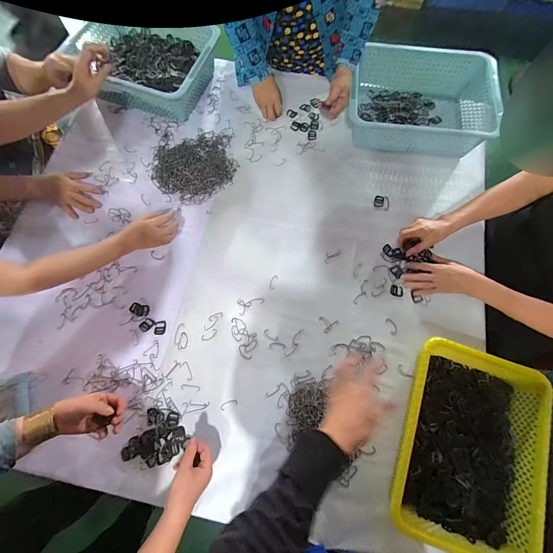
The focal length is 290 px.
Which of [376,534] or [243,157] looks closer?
[376,534]

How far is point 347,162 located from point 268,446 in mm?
757

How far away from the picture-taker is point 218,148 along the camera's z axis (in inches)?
33.88

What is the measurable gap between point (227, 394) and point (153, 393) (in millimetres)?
166

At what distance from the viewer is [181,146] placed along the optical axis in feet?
2.83

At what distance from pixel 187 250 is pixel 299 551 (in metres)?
0.63

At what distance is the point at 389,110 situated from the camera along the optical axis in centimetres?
90.5

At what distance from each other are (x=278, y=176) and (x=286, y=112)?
0.24 meters

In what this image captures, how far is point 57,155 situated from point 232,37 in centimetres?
62.1

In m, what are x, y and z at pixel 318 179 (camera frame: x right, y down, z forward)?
(0.119, -0.279, 0.837)

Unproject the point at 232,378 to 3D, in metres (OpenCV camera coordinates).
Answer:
(-0.101, 0.233, 0.667)

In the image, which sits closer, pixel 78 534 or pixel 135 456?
pixel 135 456

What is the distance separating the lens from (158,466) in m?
0.61

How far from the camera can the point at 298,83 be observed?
94.0 cm

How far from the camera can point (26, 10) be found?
1434 mm

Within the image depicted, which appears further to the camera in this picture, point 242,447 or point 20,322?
point 20,322

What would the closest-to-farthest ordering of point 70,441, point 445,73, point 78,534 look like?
point 70,441
point 445,73
point 78,534

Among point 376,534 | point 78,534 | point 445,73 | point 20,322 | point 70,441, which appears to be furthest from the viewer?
point 78,534

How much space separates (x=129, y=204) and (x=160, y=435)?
592mm

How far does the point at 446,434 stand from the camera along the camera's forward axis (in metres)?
0.60

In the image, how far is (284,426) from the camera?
0.64 m

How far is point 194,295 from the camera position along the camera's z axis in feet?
2.37

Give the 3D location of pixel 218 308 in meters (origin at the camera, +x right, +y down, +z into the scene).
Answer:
(-0.142, 0.079, 0.715)
